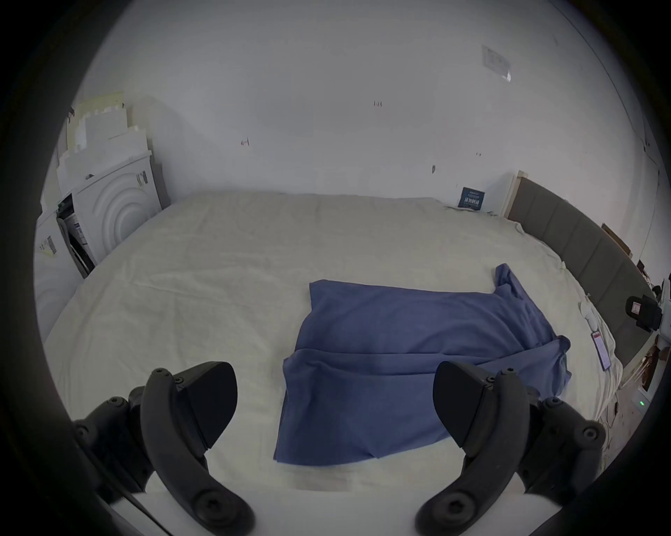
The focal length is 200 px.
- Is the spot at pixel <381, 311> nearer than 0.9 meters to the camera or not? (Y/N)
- Y
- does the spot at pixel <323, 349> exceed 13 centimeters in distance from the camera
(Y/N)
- Y
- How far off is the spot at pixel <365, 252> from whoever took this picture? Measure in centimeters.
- approximately 51.5 centimeters
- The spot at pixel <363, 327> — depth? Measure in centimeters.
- approximately 33.6 centimeters
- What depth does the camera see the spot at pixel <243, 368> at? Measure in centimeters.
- approximately 26.2 centimeters
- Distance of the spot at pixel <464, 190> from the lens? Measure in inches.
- approximately 37.2 inches
